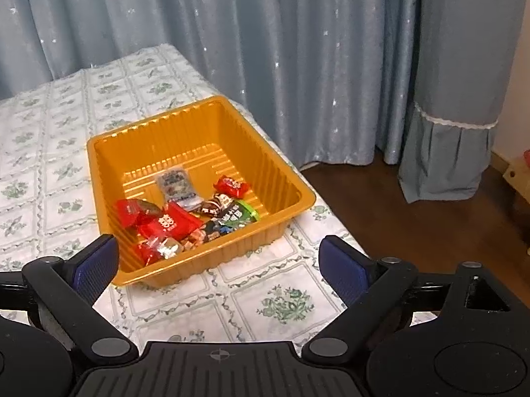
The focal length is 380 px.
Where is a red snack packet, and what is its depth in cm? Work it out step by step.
Position in the image: (174, 223)
Edges: (161, 215), (180, 239)
Span in the image = √((180 − 161)² + (239 − 215)²) = 31 px
Real span ≈ 3.4 cm
Depth = focal length × real span / span in the image = 380 × 3.4 / 31 = 41.7 cm
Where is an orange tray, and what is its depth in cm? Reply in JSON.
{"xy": [204, 136], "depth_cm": 56.7}
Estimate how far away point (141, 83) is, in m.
0.782
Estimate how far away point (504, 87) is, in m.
1.014
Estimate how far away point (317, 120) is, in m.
1.460
